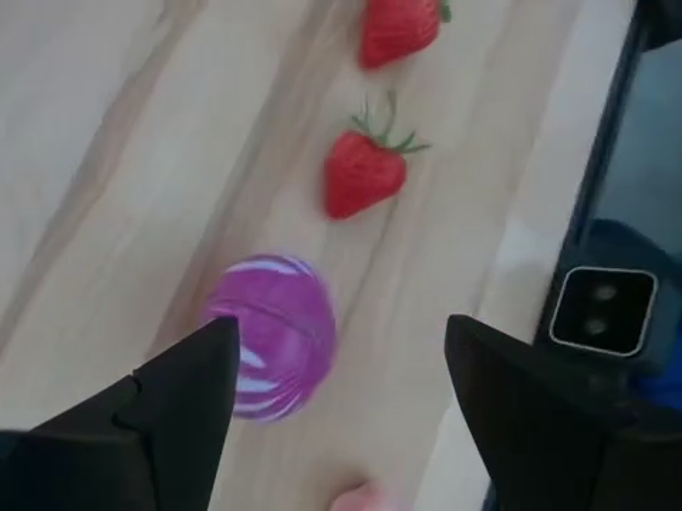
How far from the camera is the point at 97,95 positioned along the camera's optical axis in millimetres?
151

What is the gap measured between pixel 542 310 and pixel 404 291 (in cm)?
9.4

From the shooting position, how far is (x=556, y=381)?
7.3cm

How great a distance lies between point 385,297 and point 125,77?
0.136 metres

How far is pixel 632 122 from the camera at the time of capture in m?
0.303

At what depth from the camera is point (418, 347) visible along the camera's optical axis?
0.715 ft

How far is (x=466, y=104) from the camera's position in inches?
9.21

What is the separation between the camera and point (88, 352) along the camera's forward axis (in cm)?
14.9

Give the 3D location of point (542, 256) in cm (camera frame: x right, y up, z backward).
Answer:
(11.0, 0.0, -26.1)

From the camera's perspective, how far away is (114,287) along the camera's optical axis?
153mm

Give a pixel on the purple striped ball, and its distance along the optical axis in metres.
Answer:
(270, 337), 0.141 metres

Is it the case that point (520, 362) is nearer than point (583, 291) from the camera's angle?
Yes

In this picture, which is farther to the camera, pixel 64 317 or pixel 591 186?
pixel 591 186

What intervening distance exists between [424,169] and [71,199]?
0.492ft

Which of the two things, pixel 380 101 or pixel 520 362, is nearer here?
pixel 520 362

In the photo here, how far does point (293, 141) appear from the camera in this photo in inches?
7.36

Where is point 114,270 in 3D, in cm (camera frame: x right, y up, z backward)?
(-7.9, -0.5, -15.3)
